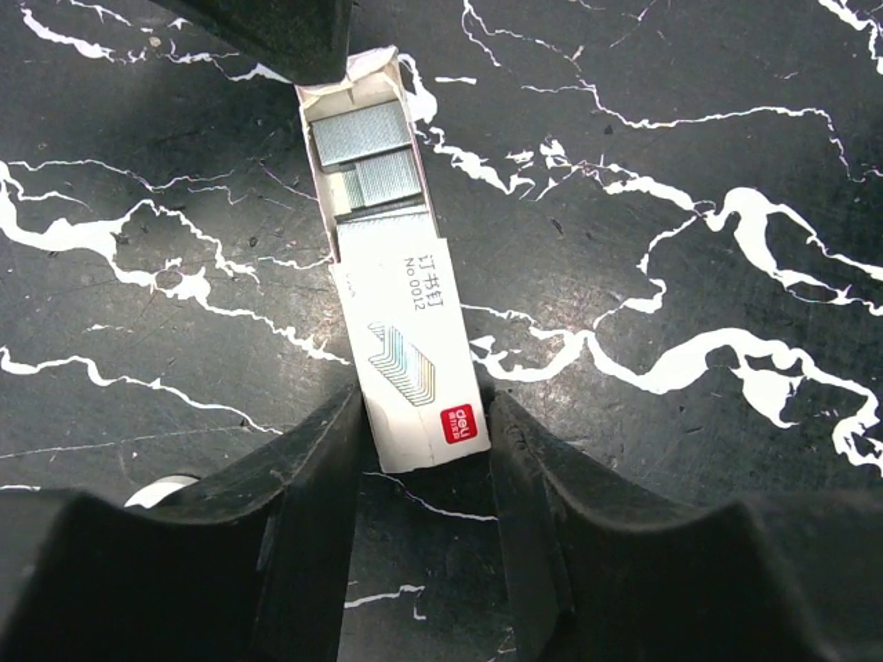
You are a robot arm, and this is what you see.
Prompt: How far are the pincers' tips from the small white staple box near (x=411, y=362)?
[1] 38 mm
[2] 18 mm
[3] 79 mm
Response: 2

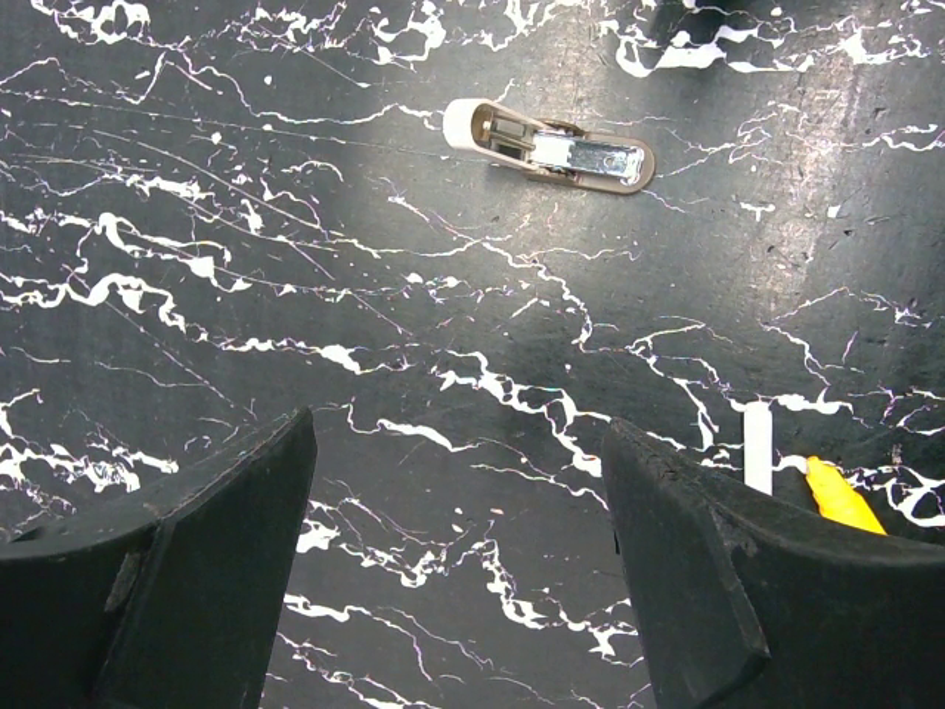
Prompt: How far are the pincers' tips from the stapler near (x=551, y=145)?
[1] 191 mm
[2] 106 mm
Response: 1

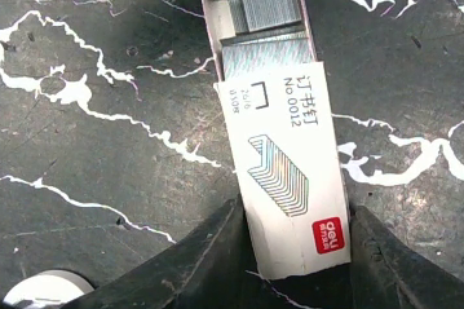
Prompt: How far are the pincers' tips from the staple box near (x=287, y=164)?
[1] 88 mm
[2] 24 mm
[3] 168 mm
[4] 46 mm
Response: 2

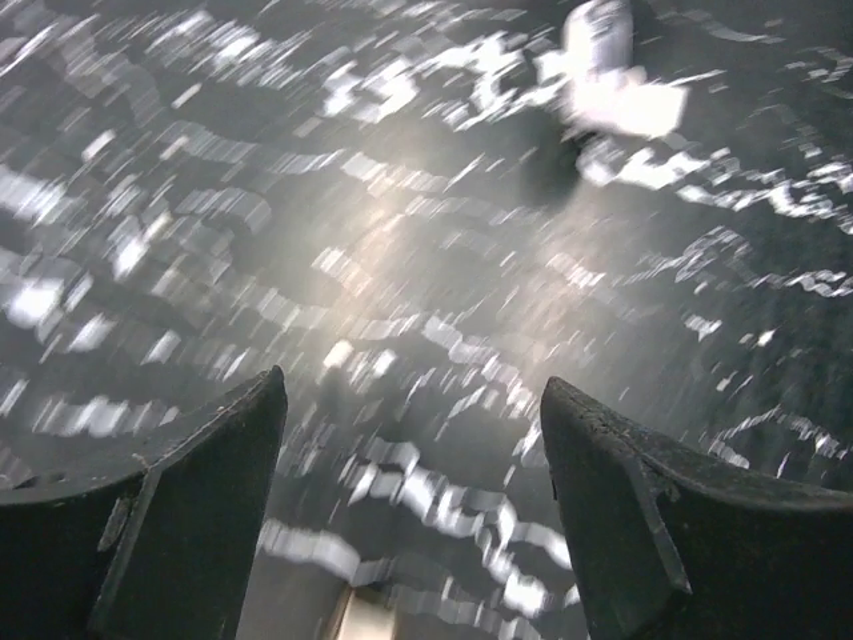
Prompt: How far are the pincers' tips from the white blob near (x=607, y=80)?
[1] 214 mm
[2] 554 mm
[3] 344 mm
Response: 1

